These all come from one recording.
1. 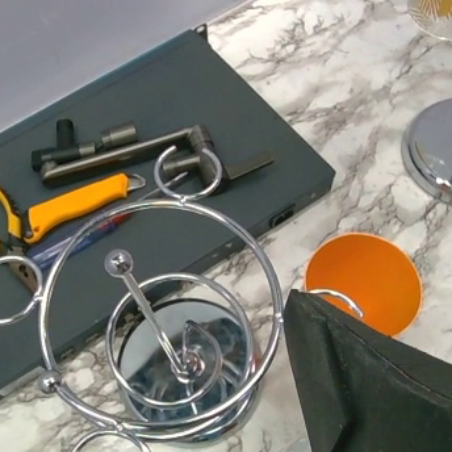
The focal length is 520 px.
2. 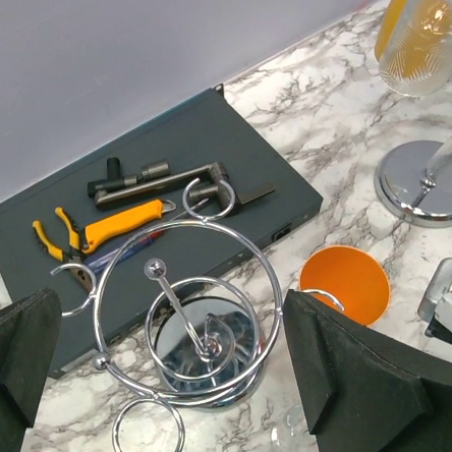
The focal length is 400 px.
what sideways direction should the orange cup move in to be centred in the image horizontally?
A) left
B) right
A) left

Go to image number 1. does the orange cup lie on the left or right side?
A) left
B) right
B) right

